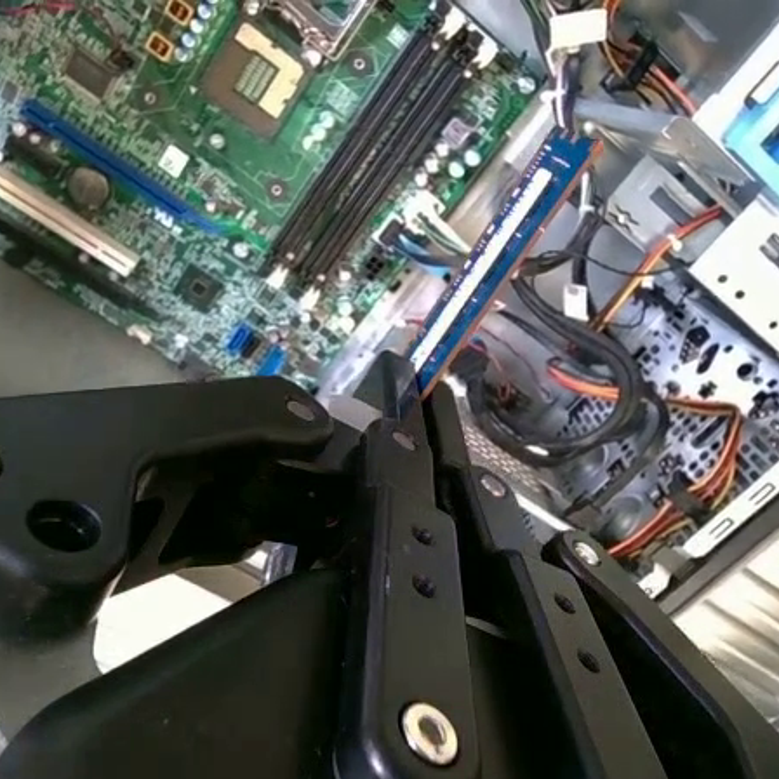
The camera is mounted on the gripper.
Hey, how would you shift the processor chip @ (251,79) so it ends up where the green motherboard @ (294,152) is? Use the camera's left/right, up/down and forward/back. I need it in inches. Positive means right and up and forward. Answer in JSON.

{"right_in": 0.8, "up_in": -1.2, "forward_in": 0.7}

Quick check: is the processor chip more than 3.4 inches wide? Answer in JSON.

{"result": false}

